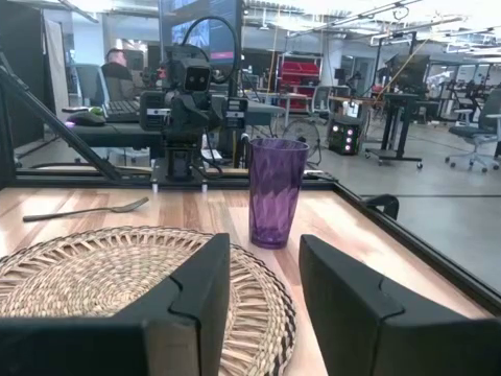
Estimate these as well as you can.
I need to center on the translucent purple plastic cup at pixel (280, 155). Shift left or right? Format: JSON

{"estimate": "right"}

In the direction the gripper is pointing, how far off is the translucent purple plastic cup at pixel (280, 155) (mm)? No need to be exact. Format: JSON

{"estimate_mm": 353}

